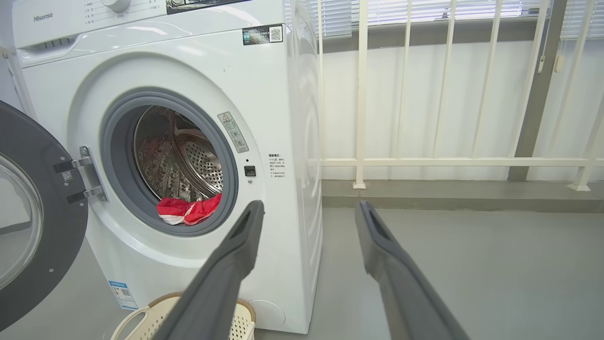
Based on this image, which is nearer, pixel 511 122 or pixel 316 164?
pixel 316 164

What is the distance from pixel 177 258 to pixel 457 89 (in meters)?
1.322

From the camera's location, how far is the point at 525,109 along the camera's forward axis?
1.054 meters

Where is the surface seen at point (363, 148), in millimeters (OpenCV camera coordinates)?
(322, -93, 1172)

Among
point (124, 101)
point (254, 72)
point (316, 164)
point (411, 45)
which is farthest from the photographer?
point (411, 45)

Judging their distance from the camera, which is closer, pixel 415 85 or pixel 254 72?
pixel 254 72

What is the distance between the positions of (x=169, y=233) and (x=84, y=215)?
0.612ft

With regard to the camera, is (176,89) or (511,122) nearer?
(176,89)

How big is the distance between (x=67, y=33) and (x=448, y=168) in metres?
1.540

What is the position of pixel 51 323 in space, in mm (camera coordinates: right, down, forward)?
(-764, 482, 646)

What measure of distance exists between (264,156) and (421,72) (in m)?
1.018

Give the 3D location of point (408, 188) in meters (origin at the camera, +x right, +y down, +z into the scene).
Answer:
(0.582, 0.114, 1.229)

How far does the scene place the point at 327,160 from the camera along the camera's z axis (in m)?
1.235

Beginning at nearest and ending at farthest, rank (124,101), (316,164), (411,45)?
1. (124,101)
2. (316,164)
3. (411,45)

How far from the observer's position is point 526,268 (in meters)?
0.716

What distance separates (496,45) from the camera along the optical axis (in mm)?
1005

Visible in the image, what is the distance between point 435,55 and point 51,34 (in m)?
1.312

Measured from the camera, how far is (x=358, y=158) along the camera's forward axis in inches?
47.19

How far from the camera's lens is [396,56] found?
1080 millimetres

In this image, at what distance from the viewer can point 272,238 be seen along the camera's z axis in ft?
1.573

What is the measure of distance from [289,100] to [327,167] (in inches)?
37.92

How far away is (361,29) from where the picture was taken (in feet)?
3.290

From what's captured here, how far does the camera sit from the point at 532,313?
569 mm
